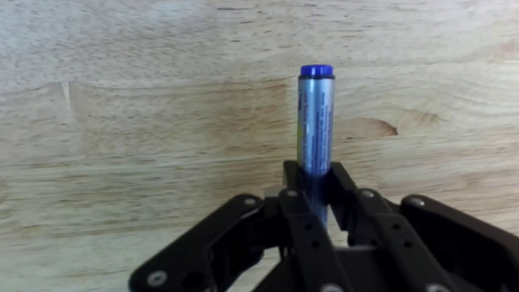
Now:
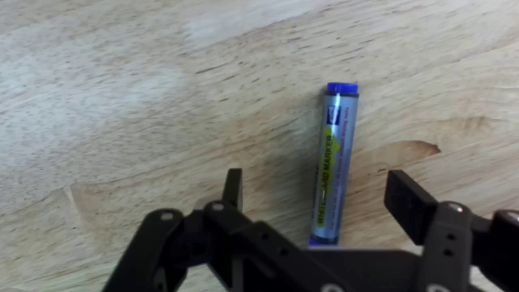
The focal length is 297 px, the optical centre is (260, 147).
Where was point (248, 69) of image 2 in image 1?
[264, 19]
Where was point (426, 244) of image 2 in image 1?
on the gripper
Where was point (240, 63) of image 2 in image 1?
[258, 12]
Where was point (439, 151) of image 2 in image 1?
[397, 133]
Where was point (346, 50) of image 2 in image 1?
[349, 28]
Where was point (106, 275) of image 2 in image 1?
[84, 177]
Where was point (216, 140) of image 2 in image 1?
[219, 76]
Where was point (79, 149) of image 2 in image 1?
[87, 49]
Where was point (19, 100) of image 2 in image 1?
out of view
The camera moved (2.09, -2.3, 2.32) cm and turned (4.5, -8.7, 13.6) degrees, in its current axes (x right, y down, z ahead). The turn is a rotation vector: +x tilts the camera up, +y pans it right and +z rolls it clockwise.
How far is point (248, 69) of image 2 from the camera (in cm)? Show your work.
Match in image 1: (264, 19)
Lens distortion: small
Without the rotation = (264, 19) rotated by (-4.5, 8.7, -13.6) degrees = (281, 42)
Shift in x = 281 - 248 = 33 px
Pixels from centre = 281 - 260 = 21 px
Depth = (focal length · move right - pixels from centre · move ahead) / shift = (297 · 2.09 - 21 · 2.32) / 33 = (620.73 - 48.72) / 33 = 572.01 / 33 = 17.3 cm
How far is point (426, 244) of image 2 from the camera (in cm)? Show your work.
Match in image 1: it moves with the camera, so can't triangulate
Estimated depth ≈ 9.0 cm
